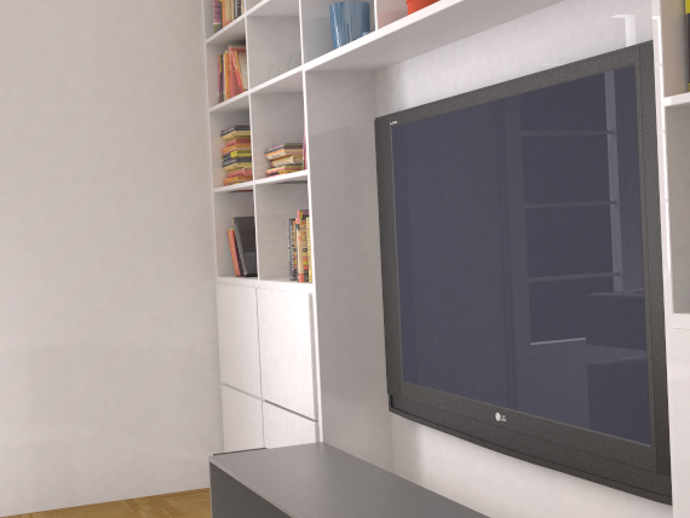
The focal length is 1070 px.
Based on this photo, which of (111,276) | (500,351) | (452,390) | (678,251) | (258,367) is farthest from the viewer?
(111,276)

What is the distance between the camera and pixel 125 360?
16.6ft

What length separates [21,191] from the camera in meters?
4.87

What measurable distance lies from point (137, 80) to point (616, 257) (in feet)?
10.1

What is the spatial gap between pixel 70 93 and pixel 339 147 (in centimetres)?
160

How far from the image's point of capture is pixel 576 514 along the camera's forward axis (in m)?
2.97

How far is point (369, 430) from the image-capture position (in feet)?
13.3

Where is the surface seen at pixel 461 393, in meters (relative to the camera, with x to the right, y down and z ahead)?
(0.37, 0.43, 3.38)

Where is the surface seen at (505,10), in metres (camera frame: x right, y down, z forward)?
(0.45, -0.69, 2.98)

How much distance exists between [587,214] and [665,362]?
0.45 m

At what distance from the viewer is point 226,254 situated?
5.23m

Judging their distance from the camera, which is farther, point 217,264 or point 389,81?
point 217,264

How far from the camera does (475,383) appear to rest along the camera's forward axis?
330cm

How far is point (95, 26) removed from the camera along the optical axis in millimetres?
4992

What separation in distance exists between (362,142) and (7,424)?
7.03 ft

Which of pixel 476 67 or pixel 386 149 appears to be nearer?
pixel 476 67

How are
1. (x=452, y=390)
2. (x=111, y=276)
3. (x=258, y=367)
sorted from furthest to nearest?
1. (x=111, y=276)
2. (x=258, y=367)
3. (x=452, y=390)

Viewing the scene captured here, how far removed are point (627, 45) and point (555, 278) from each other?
0.63m

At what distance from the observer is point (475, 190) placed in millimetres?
3232

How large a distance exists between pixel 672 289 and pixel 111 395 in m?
3.44

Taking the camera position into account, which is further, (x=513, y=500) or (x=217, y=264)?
(x=217, y=264)

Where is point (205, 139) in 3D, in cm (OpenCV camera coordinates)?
(-68, -58, 519)

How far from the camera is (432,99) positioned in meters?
3.63
